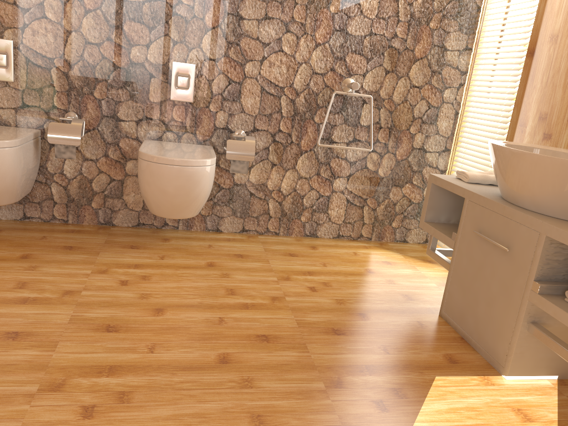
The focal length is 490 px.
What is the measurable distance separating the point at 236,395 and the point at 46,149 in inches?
70.9

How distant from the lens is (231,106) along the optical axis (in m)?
2.70

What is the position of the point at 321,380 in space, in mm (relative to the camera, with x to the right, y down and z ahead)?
(121, 536, 1573)

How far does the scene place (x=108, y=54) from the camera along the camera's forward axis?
2.51 metres

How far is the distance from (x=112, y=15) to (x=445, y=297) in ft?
6.85

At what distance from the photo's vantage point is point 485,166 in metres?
2.76

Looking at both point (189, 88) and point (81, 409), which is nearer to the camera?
point (81, 409)

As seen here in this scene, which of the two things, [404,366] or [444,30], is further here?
[444,30]

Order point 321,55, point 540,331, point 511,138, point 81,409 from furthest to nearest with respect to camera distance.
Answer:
point 321,55, point 511,138, point 540,331, point 81,409

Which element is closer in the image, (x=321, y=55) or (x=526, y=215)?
(x=526, y=215)

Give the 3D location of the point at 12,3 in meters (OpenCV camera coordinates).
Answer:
(-1.31, -1.01, 2.36)

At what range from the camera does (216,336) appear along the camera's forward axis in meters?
1.75

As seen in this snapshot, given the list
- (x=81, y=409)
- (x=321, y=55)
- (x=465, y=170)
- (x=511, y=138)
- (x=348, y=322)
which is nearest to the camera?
(x=81, y=409)

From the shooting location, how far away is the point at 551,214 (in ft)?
5.50

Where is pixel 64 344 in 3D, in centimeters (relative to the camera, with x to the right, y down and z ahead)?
(-71, 43, 159)

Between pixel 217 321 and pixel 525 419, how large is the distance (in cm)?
107

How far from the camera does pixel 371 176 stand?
2.97m

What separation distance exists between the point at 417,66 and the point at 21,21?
2.09 m

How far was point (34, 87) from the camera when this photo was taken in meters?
2.48

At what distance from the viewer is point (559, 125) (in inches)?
87.1

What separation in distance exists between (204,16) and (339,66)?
30.3 inches

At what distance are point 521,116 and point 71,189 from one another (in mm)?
2373

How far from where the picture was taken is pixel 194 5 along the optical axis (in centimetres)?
252
